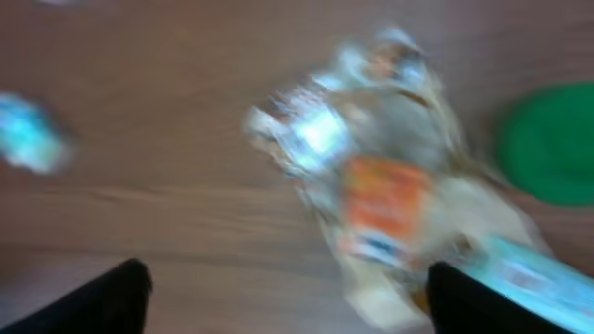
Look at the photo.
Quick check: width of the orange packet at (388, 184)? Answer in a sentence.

The estimated width of the orange packet at (388, 184) is 4.9 cm.

